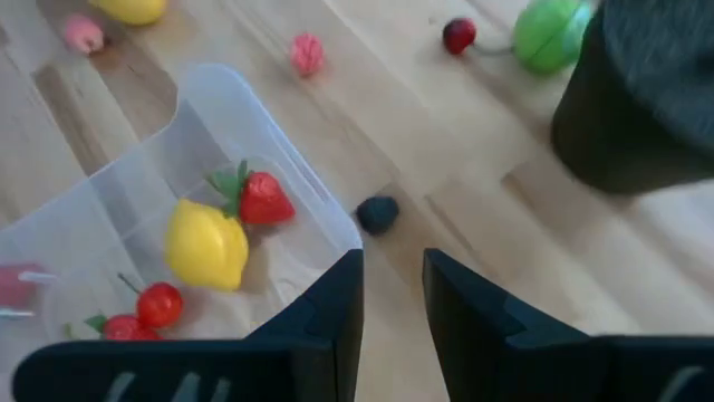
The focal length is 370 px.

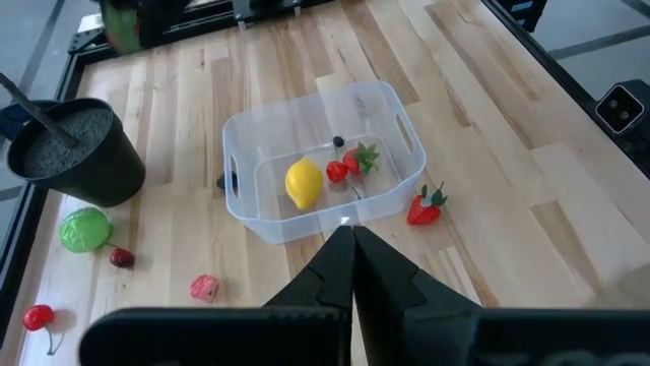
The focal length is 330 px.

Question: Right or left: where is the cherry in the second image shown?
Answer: Left.

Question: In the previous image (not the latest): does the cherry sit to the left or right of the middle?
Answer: Left.

